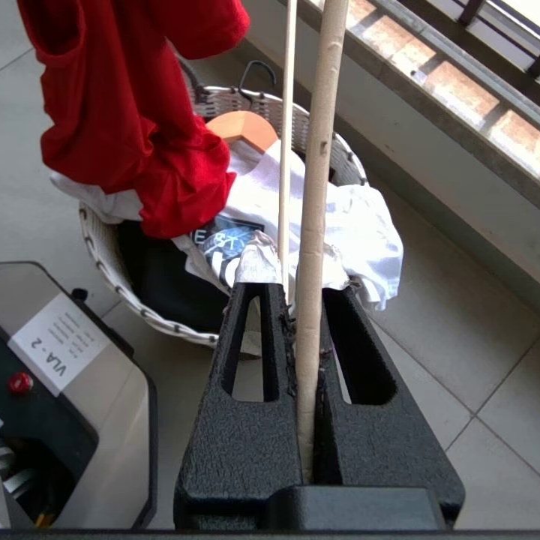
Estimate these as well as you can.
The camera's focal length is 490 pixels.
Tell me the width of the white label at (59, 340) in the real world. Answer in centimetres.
Somewhere near 9.6 centimeters.
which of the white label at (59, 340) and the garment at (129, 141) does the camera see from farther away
The white label is farther.
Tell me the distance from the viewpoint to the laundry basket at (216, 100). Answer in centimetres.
The laundry basket at (216, 100) sits about 67.9 centimeters away.
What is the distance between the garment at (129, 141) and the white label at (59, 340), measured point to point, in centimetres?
Somewhere around 29.0 centimeters.
